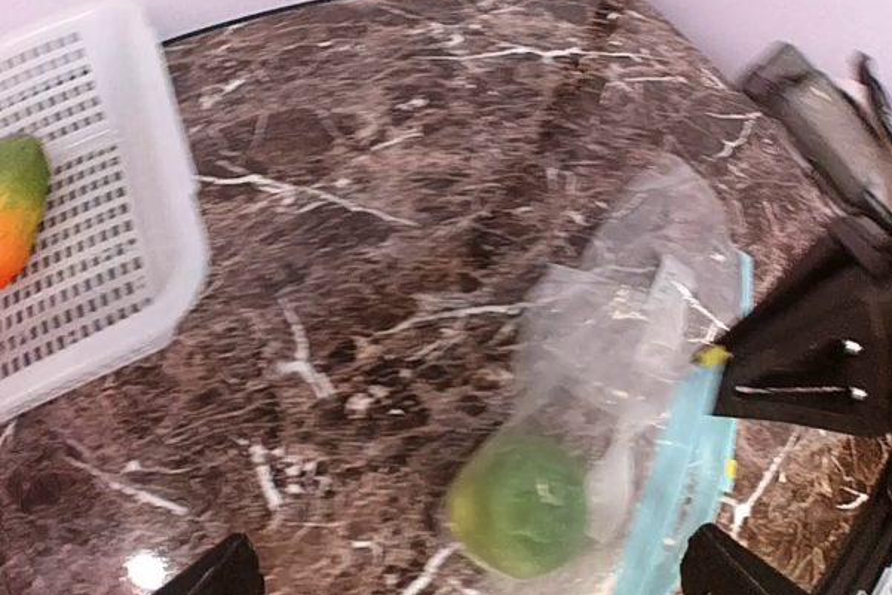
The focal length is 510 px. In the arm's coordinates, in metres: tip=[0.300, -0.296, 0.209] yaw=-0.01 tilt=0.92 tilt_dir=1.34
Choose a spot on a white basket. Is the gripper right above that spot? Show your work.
White basket: pixel (104, 235)
Going straight down, the gripper lands at: (379, 547)
Offset right in the picture ≈ -0.205 m
Offset up in the picture ≈ 0.178 m
Picture right, in the arm's axes = (cos(yaw), sin(yaw)) = (cos(-0.01), sin(-0.01)) = (1.000, -0.010)
Picture up, in the arm's axes = (-sin(yaw), cos(yaw)) = (0.010, 1.000)
Move = offset right · picture right + offset up · picture up = -0.205 · (1.000, -0.010) + 0.178 · (0.010, 1.000) = (-0.203, 0.180) m
New position = tip + move = (0.300, -0.296) + (-0.203, 0.180) = (0.097, -0.116) m
Distance to move = √((-0.203)² + 0.180²) = 0.271 m
Lined up (within 0.02 m)? 0.271 ≥ 0.02, so no
